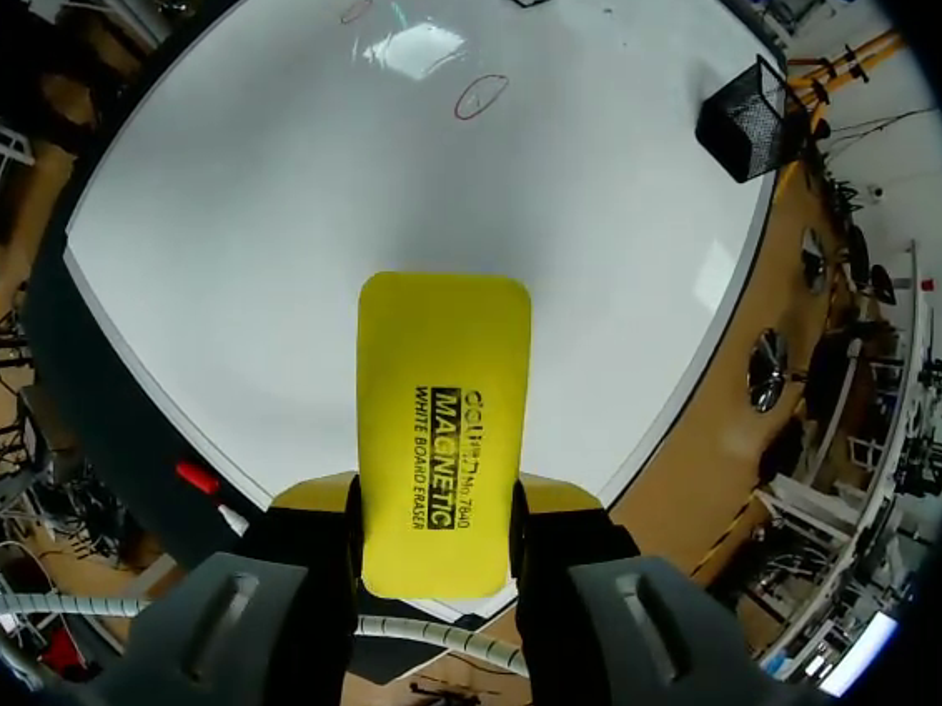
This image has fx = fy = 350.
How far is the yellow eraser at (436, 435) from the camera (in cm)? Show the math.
True size ≈ 4.4 cm
Edge pixels: (359, 434), (522, 438)
Apparent size = √((522 - 359)² + (438 - 434)²) = 163 px
Distance = focal length × true size / apparent size = 350 × 4.4 / 163 = 9.4 cm
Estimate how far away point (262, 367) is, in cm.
22.2
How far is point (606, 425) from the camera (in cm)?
22.6
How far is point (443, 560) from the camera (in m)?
0.084
